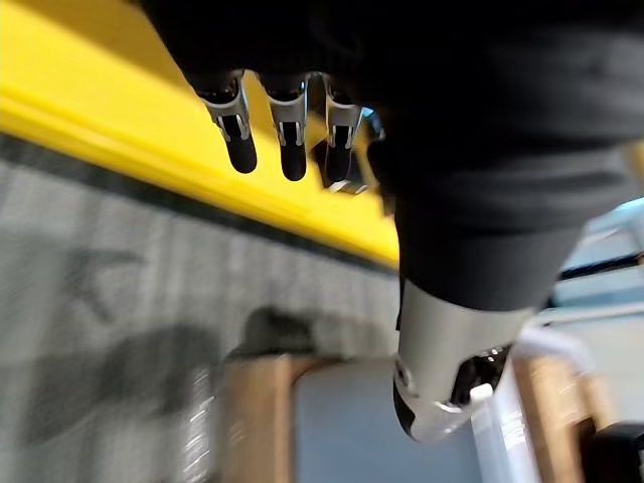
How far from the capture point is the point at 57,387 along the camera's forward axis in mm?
367

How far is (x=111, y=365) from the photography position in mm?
411

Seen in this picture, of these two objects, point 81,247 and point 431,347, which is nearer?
point 431,347

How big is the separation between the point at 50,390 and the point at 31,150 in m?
0.329

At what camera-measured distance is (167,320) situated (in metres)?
0.478

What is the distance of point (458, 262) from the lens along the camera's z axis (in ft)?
0.214

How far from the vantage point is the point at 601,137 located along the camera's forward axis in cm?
4.6

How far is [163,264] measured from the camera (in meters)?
0.503

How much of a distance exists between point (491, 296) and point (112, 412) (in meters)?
0.504

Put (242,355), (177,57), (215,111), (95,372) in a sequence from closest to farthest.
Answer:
(177,57) → (215,111) → (95,372) → (242,355)

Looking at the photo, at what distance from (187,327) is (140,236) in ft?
0.544

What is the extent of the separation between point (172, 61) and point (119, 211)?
241 millimetres

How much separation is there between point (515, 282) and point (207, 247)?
0.571 meters

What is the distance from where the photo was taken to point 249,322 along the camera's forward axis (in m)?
0.572

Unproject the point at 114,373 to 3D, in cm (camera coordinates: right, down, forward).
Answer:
(-29.4, 16.8, 41.1)

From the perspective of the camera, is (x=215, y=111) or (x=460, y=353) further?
(x=215, y=111)

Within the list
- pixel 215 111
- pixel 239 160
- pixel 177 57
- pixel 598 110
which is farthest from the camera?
pixel 239 160

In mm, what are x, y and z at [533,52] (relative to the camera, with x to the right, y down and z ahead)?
(27, -26, 40)

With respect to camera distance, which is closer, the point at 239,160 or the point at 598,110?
the point at 598,110

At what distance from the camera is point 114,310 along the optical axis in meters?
0.435

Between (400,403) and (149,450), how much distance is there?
1.517ft

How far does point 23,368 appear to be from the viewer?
35.2 cm

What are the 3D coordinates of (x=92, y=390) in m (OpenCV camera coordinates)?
(-0.308, 0.182, 0.389)
